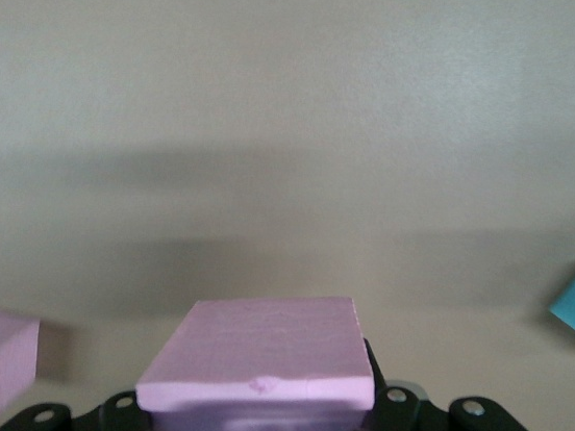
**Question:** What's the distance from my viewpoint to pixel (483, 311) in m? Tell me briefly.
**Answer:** It's 0.340 m away.

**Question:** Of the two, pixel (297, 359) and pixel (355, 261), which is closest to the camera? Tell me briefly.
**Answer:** Pixel (297, 359).

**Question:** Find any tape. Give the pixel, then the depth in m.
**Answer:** I can't spot any tape.

